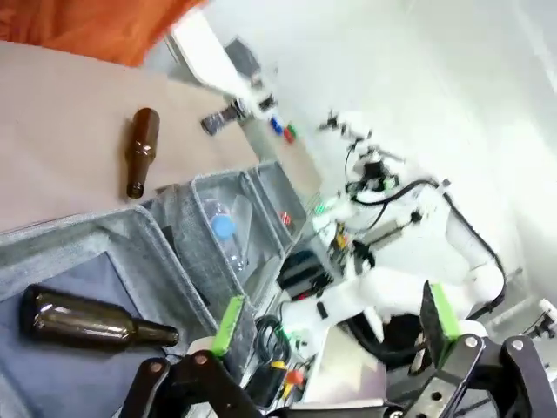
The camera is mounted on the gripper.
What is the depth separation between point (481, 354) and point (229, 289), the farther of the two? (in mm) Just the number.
345
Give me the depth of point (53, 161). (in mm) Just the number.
331
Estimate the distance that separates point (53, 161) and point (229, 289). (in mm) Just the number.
297
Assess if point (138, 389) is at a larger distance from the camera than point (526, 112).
No.
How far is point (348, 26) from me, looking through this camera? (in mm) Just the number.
2756
